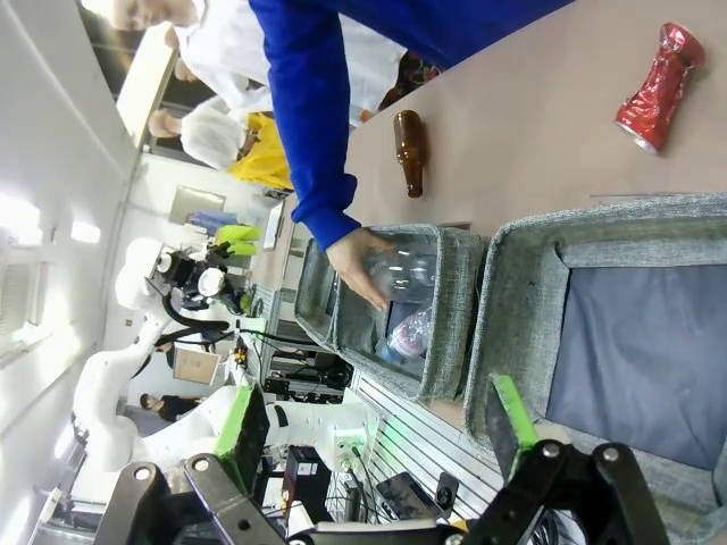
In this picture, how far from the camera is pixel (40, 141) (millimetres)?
2243mm

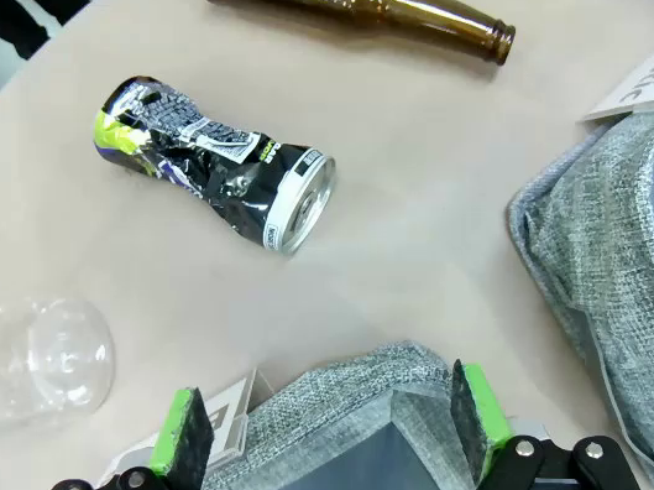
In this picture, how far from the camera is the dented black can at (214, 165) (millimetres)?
210mm

